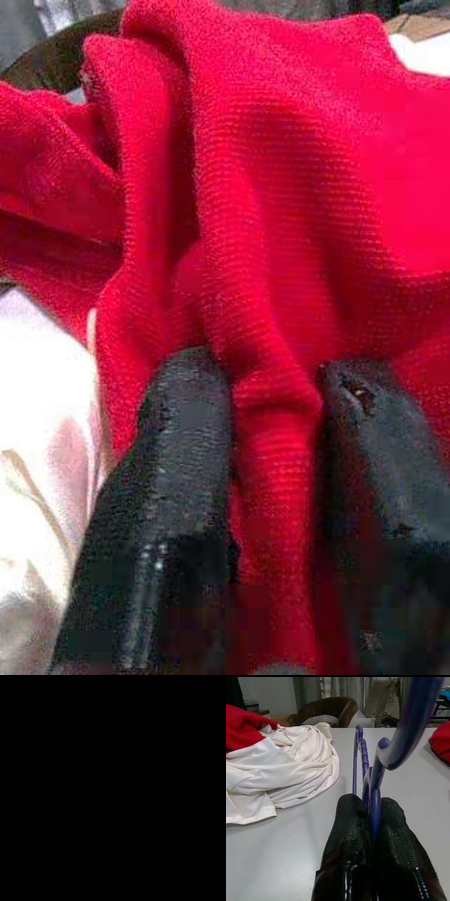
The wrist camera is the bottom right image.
[request] So how far away from us is the spot at (364,797) in this picture?
[reply] approximately 96 millimeters
[request] camera to the spot at (295,853) distance pls
[reply] approximately 200 millimeters
[request] Looking at this photo, what's the depth of the spot at (446,850)?
[reply] approximately 188 millimeters
[request] Tell me the distance from the viewpoint to the spot at (326,760).
[reply] approximately 371 millimeters
